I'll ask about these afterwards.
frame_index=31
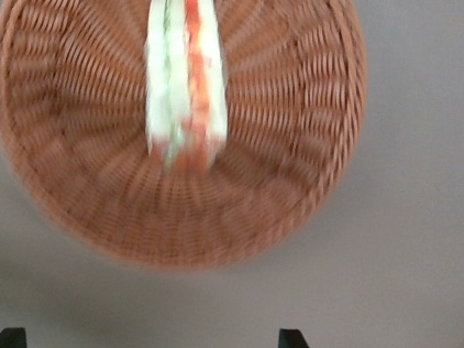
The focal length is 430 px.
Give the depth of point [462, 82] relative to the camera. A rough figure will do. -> Estimated at 394 millimeters.
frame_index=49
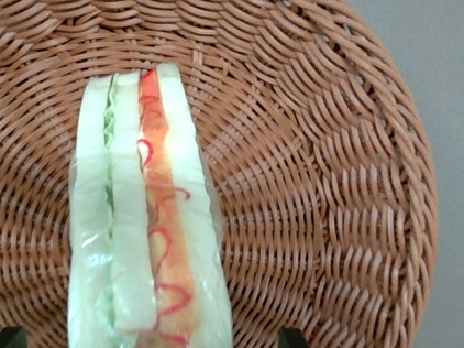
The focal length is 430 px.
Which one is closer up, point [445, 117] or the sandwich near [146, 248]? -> The sandwich near [146, 248] is the nearer one.
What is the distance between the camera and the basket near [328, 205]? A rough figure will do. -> 245 millimeters, roughly.
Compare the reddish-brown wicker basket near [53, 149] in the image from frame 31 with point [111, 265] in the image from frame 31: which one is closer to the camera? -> Looks like the reddish-brown wicker basket near [53, 149] in the image from frame 31.
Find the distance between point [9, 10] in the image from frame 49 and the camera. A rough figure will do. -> 189 millimeters or so.
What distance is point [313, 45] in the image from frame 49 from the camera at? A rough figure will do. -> I'd estimate 203 millimeters.
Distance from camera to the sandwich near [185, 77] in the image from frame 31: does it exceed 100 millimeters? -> yes
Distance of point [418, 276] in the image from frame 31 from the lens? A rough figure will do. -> Looks like 449 millimeters.
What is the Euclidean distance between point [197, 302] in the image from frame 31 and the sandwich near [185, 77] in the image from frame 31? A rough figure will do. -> They're about 259 millimeters apart.
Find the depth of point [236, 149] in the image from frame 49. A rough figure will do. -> Estimated at 234 millimeters.
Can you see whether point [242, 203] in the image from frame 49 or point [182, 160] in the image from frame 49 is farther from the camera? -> It's point [242, 203] in the image from frame 49.
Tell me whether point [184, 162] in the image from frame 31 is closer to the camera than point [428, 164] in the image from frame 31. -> yes
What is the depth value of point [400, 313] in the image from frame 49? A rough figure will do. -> 214 millimeters, roughly.
